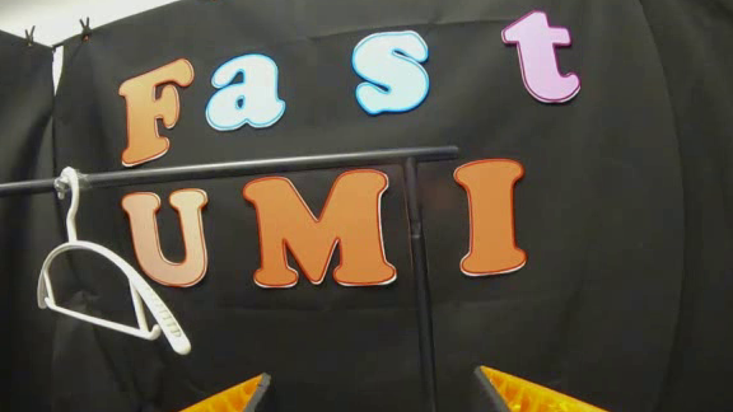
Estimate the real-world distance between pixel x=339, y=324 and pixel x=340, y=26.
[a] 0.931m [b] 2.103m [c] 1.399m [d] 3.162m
a
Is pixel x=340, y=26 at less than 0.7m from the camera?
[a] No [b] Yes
a
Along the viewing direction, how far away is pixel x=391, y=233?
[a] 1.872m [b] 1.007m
b
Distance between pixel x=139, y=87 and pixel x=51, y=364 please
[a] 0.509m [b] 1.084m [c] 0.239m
b
